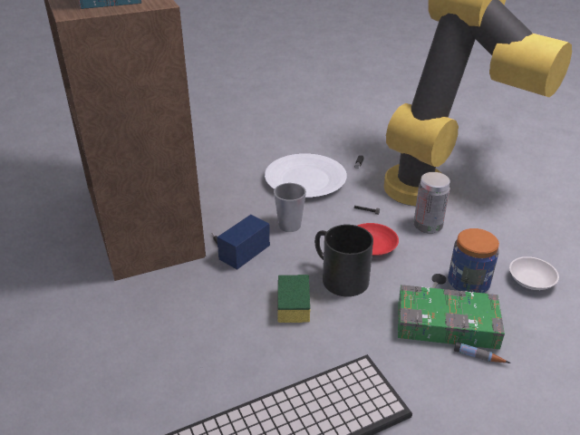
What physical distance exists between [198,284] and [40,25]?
5.549 feet

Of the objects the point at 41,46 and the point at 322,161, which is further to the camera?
the point at 41,46

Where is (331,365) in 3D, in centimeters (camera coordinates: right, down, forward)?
(6.9, 24.7, 101.7)

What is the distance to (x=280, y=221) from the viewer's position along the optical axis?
130.6cm

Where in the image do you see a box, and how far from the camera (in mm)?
[449, 316], 1053 mm

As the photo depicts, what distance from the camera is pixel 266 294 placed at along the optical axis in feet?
3.79

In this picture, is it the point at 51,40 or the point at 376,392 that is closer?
the point at 376,392

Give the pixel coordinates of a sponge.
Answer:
(294, 298)

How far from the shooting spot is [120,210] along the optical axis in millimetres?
1107

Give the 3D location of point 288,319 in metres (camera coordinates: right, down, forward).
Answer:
(-0.002, 0.182, 1.090)

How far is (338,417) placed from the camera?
0.92 metres

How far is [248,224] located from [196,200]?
0.13 metres

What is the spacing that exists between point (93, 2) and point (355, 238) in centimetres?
61.4

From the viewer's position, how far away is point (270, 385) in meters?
0.98

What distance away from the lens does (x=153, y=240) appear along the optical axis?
3.845 ft

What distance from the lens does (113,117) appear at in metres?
1.01

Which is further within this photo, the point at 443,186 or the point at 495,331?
the point at 443,186

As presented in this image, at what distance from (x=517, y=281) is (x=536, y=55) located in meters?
0.43

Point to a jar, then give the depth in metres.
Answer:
(473, 260), 1.102 metres

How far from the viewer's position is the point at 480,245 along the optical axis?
110.8cm
